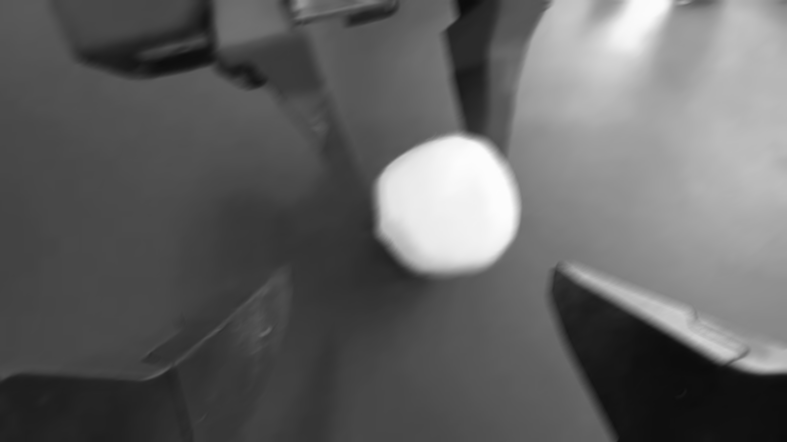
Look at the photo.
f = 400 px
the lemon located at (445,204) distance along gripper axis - 2.9 cm
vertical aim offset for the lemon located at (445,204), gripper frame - 1.4 cm up
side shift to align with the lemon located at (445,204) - 0.7 cm to the right
